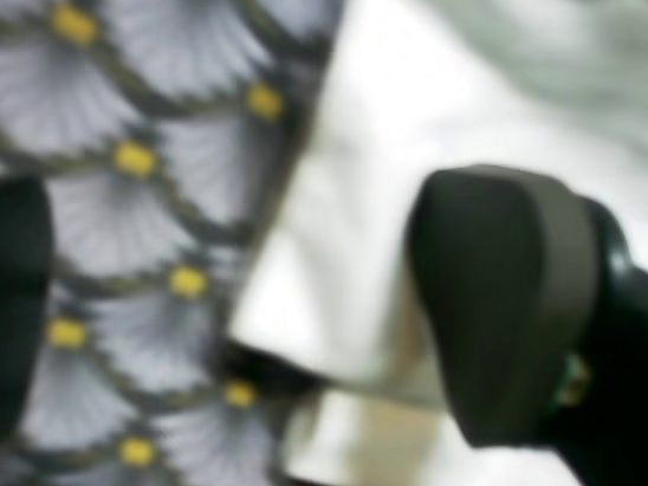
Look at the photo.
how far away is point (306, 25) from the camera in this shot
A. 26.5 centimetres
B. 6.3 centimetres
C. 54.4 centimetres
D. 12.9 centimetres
D

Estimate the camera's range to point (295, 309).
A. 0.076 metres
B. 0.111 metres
B

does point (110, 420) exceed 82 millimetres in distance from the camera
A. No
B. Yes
B

